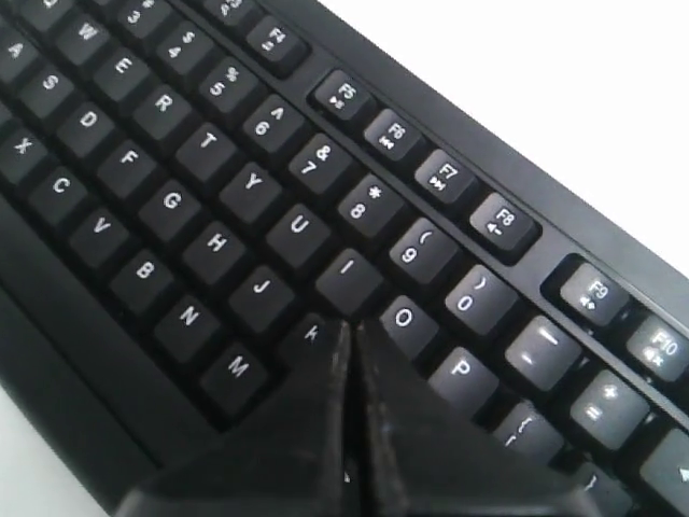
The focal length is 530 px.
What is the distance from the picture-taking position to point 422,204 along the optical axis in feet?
0.48

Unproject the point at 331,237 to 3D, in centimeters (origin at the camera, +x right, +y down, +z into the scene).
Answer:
(-0.4, 0.0, 14.4)

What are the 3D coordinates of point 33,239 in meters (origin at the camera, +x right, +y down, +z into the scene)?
(-0.090, 0.001, 0.155)

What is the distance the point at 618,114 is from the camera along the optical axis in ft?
0.56

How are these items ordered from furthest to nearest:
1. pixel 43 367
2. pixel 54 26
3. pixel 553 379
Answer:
1. pixel 54 26
2. pixel 43 367
3. pixel 553 379

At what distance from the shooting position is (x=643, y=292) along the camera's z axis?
134 millimetres

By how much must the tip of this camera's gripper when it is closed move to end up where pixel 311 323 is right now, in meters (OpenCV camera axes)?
(-0.010, -0.011, 0.019)

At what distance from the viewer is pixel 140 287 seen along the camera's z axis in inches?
5.80

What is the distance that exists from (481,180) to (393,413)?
8.4 cm

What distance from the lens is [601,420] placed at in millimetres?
125

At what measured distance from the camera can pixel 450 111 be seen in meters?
0.15

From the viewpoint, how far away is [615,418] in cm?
12.5

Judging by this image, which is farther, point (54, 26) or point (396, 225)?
point (54, 26)

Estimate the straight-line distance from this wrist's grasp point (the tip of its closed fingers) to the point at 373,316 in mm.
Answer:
23

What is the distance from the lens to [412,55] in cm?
18.1

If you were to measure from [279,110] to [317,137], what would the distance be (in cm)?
1.4

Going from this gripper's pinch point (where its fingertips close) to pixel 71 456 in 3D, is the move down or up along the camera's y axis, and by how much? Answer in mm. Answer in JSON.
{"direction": "down", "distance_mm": 26}

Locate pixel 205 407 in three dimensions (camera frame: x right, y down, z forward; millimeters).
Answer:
(-36, 45, 139)

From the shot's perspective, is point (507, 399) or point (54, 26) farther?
point (54, 26)

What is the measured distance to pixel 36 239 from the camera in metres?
0.15

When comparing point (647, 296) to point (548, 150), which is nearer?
point (647, 296)

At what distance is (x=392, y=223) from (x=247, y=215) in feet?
0.13

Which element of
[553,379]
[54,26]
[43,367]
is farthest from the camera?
[54,26]

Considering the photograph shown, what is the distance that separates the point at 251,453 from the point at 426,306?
0.08m

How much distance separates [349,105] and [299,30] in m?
0.03

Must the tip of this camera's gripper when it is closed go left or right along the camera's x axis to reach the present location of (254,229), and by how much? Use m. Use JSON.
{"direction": "left", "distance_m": 0.026}

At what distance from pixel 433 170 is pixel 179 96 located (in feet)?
0.26
